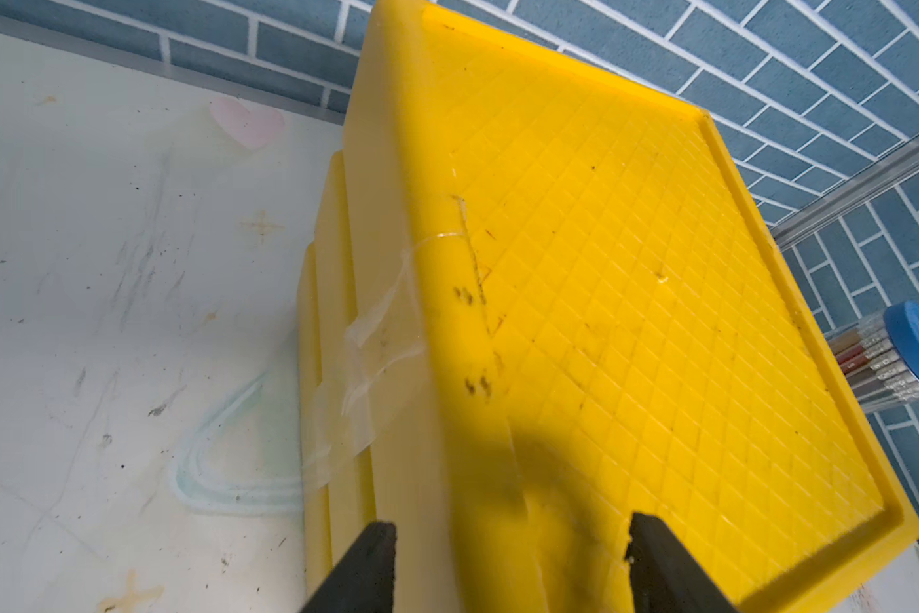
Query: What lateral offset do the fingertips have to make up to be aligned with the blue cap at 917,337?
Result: Right 11.6 inches
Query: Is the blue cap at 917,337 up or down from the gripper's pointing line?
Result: Down
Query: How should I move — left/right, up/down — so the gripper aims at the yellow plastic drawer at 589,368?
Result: Right 0.9 inches, up 0.4 inches
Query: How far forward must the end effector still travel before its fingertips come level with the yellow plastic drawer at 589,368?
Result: ~1.5 inches
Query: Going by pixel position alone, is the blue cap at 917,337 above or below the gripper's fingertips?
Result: Above
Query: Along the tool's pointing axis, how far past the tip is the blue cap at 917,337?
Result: ~8.0 inches
